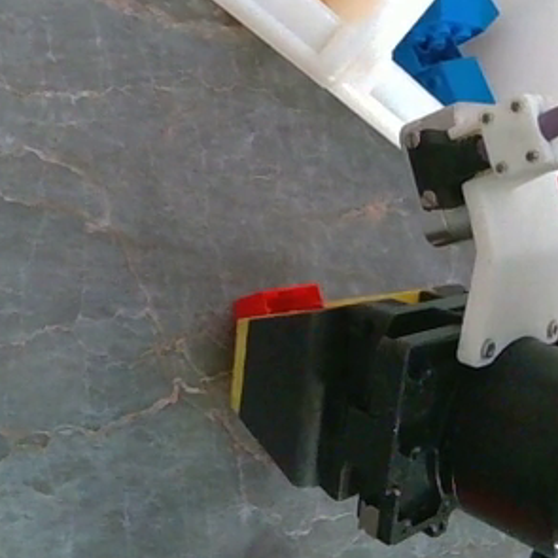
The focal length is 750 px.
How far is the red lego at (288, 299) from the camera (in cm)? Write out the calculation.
Real span ≈ 3.4 cm
Edge pixels: (233, 308), (319, 295)
Apparent span = √((319 - 233)² + (308 - 295)²) = 87 px
Distance from the camera = focal length · real span / apparent span = 750 · 3.4 / 87 = 29.3 cm
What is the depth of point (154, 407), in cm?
26.8
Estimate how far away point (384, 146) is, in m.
0.401
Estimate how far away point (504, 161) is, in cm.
20.6
